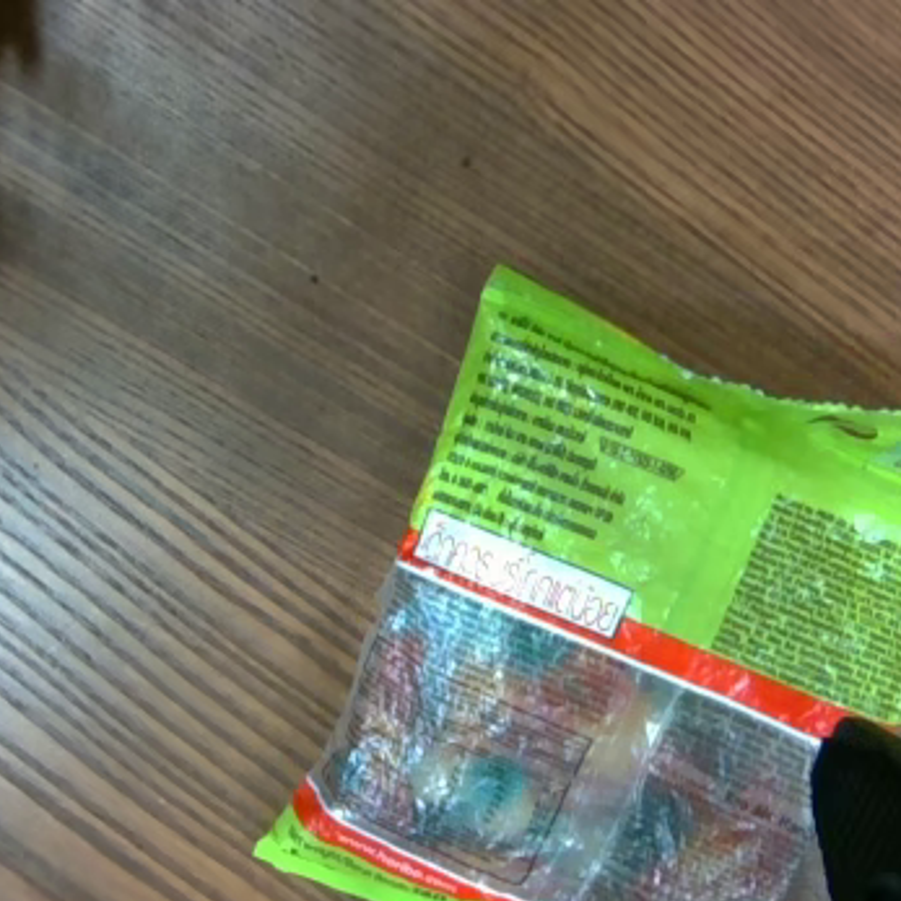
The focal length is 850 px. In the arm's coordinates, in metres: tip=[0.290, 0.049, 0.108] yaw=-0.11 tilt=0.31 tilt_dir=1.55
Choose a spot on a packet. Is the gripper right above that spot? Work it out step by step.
Packet: at (704, 556)
Where the gripper would land: (411, 549)
Gap right in the image ≈ 0.065 m
Gap up in the image ≈ 0.001 m
Image right, in the arm's axes = (cos(yaw), sin(yaw)) = (cos(-0.11), sin(-0.11)) = (0.994, -0.110)
Image up, in the arm's axes = (-sin(yaw), cos(yaw)) = (0.110, 0.994)
Move = gap right × image right + gap up × image up = 0.065 × (0.994, -0.110) + 0.001 × (0.110, 0.994) = (0.065, -0.006) m
Target = tip + move = (0.290, 0.049) + (0.065, -0.006) = (0.355, 0.043) m
Length of the move = √(0.065² + (-0.006)²) = 0.065 m
Lined up (within 0.02 m)? 0.065 ≥ 0.02, so no
